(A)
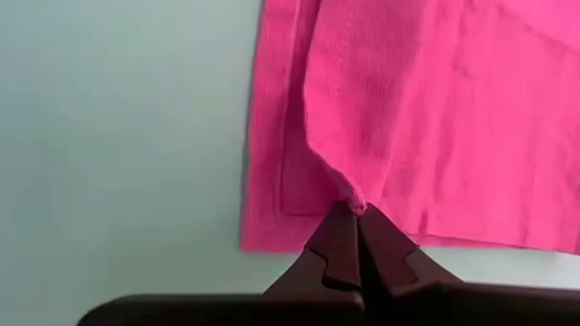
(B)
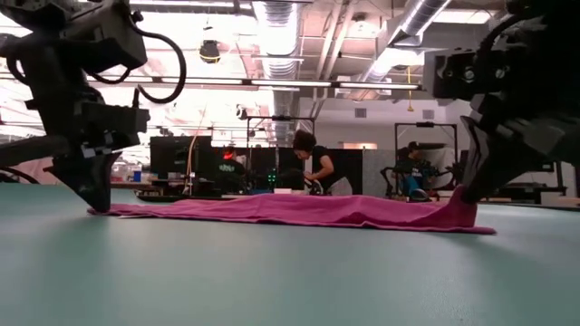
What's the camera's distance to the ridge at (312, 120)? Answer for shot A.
0.133 metres
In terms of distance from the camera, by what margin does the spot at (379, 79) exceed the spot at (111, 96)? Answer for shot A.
0.037 metres
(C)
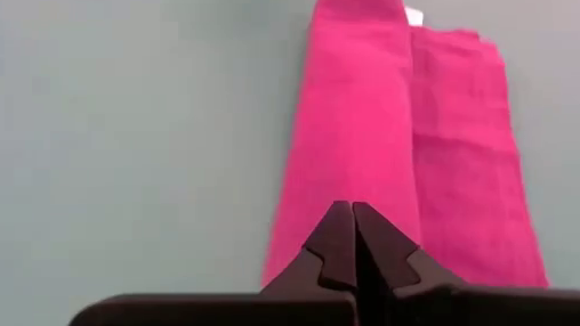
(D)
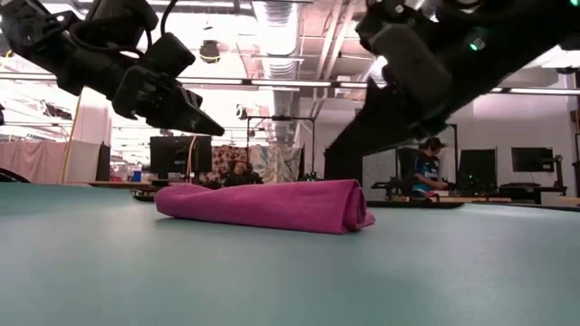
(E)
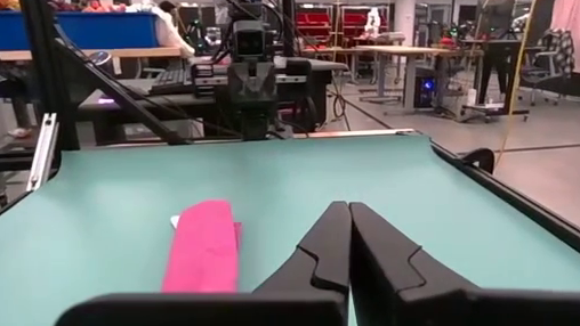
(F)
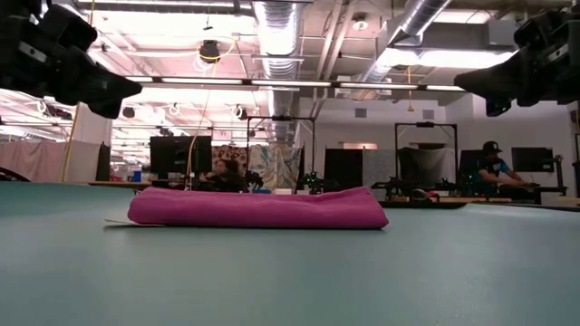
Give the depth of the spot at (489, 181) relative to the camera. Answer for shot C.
0.203 metres
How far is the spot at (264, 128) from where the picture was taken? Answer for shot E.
0.715 metres
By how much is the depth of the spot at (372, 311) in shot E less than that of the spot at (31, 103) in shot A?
0.022 metres
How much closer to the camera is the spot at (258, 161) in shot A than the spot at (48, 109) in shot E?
0.524 metres
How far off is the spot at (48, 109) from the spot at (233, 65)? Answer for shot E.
0.337 metres
